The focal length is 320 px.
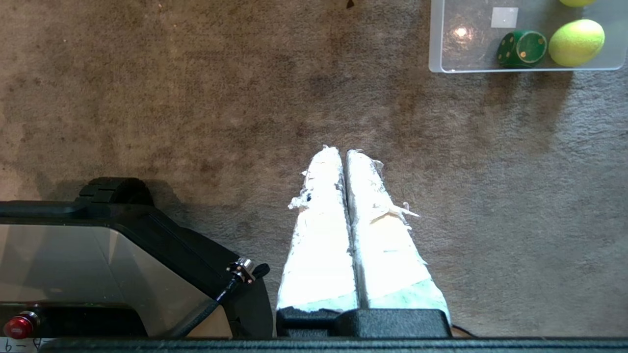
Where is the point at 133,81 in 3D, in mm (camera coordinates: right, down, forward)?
(-309, -167, 536)

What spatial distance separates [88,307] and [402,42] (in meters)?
0.56

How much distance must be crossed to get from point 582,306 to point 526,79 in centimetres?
46.9

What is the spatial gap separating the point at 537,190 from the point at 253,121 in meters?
0.53

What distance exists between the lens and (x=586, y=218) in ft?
1.90

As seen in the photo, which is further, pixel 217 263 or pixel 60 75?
pixel 60 75

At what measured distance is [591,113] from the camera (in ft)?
1.77

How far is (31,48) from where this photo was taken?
20.81 inches

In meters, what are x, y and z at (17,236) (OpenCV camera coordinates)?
(-0.309, 0.059, 0.327)

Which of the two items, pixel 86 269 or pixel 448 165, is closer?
pixel 86 269

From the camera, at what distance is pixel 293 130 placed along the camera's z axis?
547mm

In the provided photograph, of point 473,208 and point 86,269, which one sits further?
point 473,208

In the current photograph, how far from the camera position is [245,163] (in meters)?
0.56

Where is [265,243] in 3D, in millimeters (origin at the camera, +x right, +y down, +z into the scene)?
(-92, 121, 592)

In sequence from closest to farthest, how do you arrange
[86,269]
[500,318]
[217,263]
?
[86,269] < [217,263] < [500,318]

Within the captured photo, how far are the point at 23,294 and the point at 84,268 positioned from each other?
78mm

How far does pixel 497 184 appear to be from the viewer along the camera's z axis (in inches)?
22.25

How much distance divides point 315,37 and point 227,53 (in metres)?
0.15

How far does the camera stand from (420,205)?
0.57 meters

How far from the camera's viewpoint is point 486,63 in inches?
20.36

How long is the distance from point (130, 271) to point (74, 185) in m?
0.35

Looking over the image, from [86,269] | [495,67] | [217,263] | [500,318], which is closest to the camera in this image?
[86,269]

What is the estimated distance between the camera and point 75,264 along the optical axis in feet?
1.10
